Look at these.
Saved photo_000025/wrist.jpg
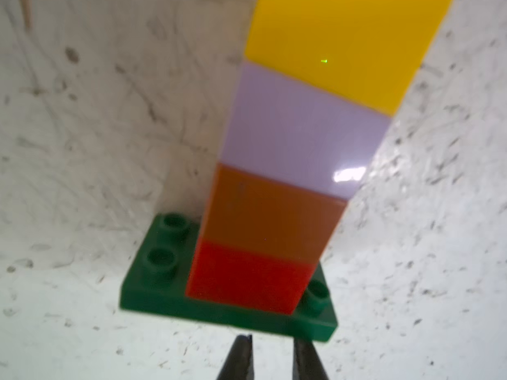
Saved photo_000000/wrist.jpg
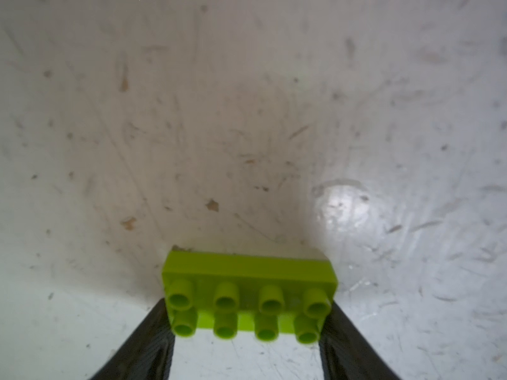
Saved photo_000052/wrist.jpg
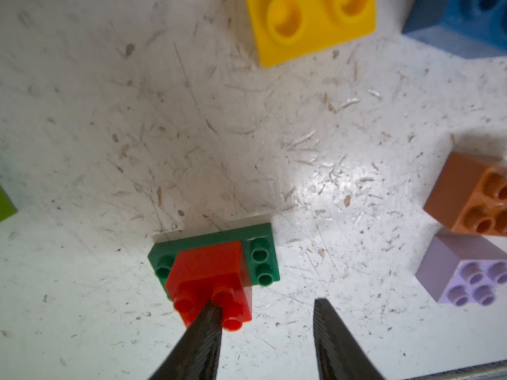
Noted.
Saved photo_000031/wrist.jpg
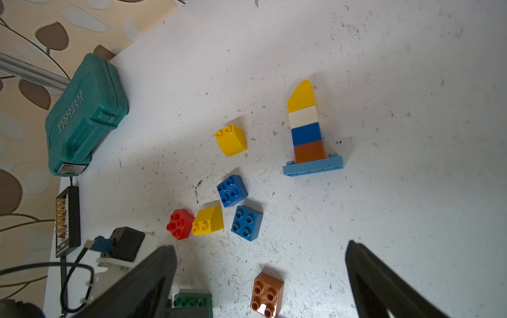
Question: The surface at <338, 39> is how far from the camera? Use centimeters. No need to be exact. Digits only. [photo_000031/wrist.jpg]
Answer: 24

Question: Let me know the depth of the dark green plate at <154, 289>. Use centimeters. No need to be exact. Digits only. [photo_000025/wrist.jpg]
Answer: 7

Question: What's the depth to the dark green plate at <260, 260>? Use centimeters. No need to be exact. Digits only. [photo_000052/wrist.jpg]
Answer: 11

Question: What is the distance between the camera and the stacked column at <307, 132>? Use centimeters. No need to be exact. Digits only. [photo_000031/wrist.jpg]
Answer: 20

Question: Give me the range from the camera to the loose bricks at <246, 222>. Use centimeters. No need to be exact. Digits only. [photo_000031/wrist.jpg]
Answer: 23

